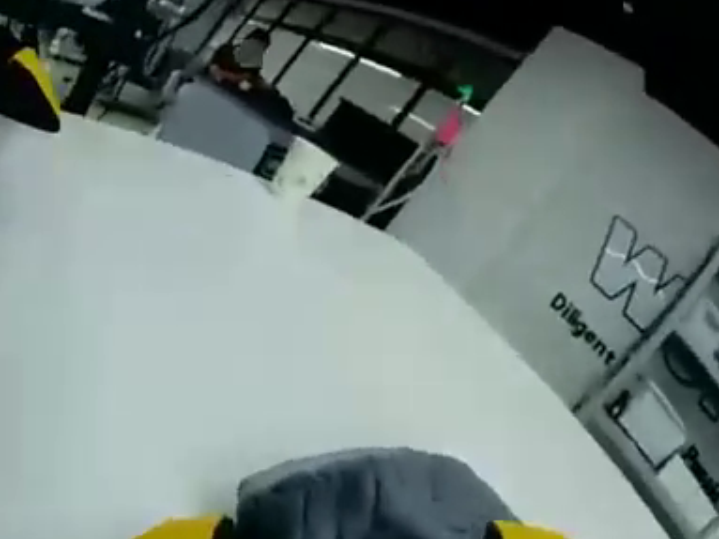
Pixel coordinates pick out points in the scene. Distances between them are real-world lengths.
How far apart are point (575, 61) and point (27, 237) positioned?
2.978 metres

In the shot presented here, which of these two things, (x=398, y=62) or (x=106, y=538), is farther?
(x=398, y=62)

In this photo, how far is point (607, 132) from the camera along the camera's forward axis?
6.881ft

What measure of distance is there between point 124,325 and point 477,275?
2438mm

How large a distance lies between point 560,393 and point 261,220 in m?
2.263

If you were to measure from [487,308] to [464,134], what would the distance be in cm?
116.4

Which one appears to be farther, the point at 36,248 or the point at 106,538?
the point at 36,248

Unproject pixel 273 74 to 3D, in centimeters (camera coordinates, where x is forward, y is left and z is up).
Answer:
(447.8, 102.2, 248.1)

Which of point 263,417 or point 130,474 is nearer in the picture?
point 130,474

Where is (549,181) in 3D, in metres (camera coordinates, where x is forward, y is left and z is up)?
(2.255, -1.170, 0.589)

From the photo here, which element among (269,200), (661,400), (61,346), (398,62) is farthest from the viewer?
(398,62)

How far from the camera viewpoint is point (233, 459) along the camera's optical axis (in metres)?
0.138

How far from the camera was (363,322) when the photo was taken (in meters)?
0.352

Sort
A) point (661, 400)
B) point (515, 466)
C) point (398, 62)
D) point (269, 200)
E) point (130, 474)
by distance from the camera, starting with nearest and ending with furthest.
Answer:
point (130, 474) < point (515, 466) < point (269, 200) < point (661, 400) < point (398, 62)

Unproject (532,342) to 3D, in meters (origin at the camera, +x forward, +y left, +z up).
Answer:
(2.258, -1.065, -0.415)

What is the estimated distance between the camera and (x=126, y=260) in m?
0.202

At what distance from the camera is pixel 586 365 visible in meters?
2.044

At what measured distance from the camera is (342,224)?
2.166ft

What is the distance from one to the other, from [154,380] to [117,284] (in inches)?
2.55

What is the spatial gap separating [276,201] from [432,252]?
2.130 m

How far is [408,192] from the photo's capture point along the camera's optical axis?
2.577 m

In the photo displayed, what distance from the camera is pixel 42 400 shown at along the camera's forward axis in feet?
0.324

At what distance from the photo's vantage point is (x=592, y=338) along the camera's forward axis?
2.060m
